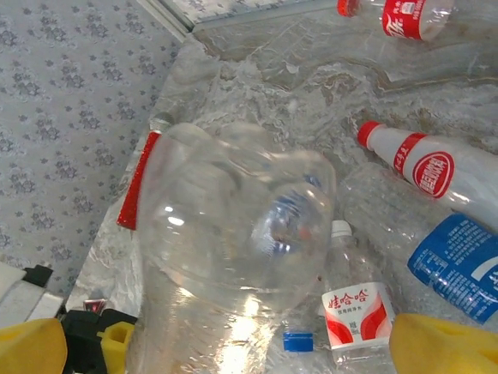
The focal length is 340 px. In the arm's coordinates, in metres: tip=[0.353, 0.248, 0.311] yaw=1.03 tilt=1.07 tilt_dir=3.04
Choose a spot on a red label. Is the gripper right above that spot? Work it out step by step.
Red label: at (434, 169)
Where the gripper would land: (427, 359)
Gap right in the image ≈ 0.055 m
Gap up in the image ≈ 0.151 m
Image right, in the arm's axes = (cos(yaw), sin(yaw)) = (cos(1.03), sin(1.03)) = (0.515, 0.857)
Image up, in the arm's axes = (-sin(yaw), cos(yaw)) = (-0.857, 0.515)
Move = gap right * image right + gap up * image up = 0.055 * (0.515, 0.857) + 0.151 * (-0.857, 0.515) = (-0.101, 0.125) m
Goal = tip + move = (0.353, 0.248) + (-0.101, 0.125) = (0.252, 0.373) m
Distance to move = sqrt((-0.101)^2 + 0.125^2) = 0.161 m
Lined up (within 0.02 m)? 0.161 >= 0.02, so no
